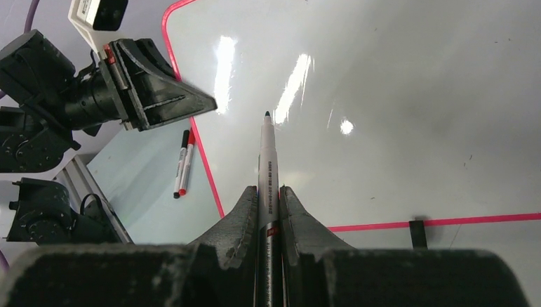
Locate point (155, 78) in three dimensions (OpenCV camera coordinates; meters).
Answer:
(-0.129, -0.084, 0.337)

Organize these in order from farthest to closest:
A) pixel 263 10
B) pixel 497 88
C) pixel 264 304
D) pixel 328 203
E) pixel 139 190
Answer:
1. pixel 139 190
2. pixel 328 203
3. pixel 263 10
4. pixel 497 88
5. pixel 264 304

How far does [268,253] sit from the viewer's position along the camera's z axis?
108mm

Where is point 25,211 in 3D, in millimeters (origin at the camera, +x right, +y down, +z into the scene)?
(-322, 76, 392)

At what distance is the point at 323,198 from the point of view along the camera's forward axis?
326 millimetres

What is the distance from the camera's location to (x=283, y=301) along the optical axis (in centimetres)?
9.8

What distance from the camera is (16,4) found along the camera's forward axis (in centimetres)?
55.5

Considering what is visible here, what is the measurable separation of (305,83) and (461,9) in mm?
139

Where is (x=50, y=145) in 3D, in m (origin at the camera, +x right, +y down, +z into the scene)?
(-0.259, -0.009, 0.354)

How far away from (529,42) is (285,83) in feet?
0.651

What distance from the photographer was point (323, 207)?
0.329 meters

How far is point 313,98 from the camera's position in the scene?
0.982 feet

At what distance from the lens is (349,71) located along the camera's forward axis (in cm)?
27.8

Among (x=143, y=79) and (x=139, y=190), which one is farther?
(x=139, y=190)

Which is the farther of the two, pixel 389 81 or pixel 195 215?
pixel 195 215

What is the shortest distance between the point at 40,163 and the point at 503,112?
48.5cm

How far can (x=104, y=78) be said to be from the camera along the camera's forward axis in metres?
0.325

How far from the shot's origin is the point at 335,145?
303 millimetres

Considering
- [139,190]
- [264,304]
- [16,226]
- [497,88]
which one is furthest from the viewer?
[139,190]

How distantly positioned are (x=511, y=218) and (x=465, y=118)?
102mm

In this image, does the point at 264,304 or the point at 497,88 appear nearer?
the point at 264,304

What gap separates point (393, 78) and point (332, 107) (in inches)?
2.35

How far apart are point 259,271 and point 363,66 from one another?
22.4cm
